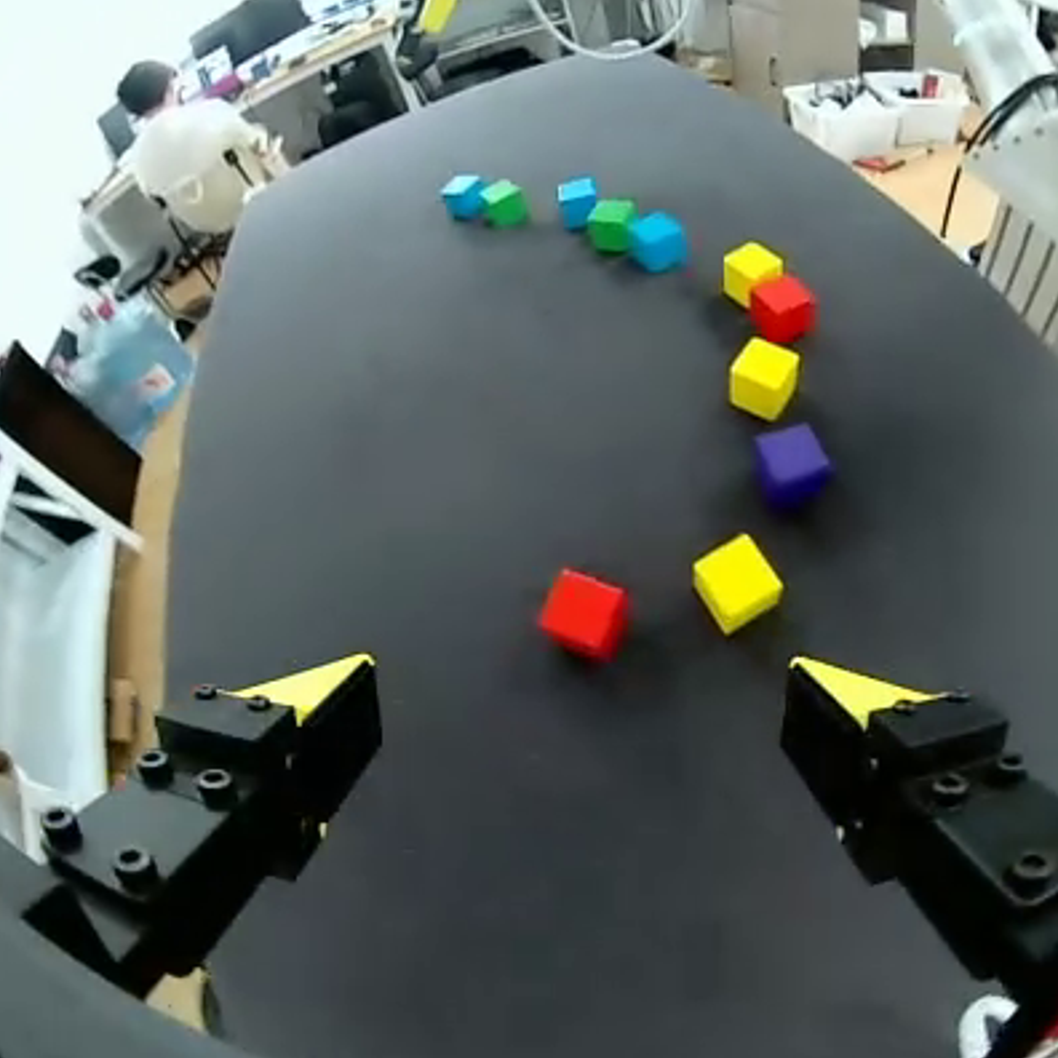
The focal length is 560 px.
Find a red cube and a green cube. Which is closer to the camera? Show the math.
Red cube: pixel (586, 607), depth ≈ 25.0 cm
Green cube: pixel (610, 223), depth ≈ 40.8 cm
Depths: 25.0 < 40.8
Answer: red cube
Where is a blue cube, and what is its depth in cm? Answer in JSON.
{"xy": [794, 468], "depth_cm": 26.6}
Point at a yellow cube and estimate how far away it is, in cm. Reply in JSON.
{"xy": [741, 583], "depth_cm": 24.2}
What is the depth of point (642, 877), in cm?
20.1
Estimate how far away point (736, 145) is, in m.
0.498
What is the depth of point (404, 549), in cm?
32.0
